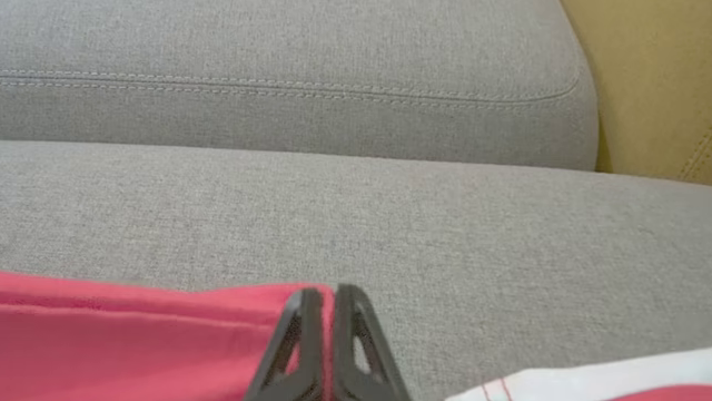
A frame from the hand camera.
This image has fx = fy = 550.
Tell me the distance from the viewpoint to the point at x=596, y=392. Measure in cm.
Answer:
The point at x=596, y=392 appears at a camera distance of 13.2 centimetres.
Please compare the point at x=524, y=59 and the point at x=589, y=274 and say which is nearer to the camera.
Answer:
In this photo, of the point at x=524, y=59 and the point at x=589, y=274, the one closer to the camera is the point at x=589, y=274.
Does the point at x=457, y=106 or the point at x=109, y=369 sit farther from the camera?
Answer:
Measured from the camera, the farther of the point at x=457, y=106 and the point at x=109, y=369 is the point at x=457, y=106.
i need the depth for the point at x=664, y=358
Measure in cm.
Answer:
The picture puts the point at x=664, y=358 at a depth of 13.8 centimetres.
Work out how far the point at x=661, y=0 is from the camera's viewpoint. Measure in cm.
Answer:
Looking through the camera, the point at x=661, y=0 is about 41.1 centimetres away.
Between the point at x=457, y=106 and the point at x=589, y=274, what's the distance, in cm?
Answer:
The real-world distance between the point at x=457, y=106 and the point at x=589, y=274 is approximately 19.3 centimetres.
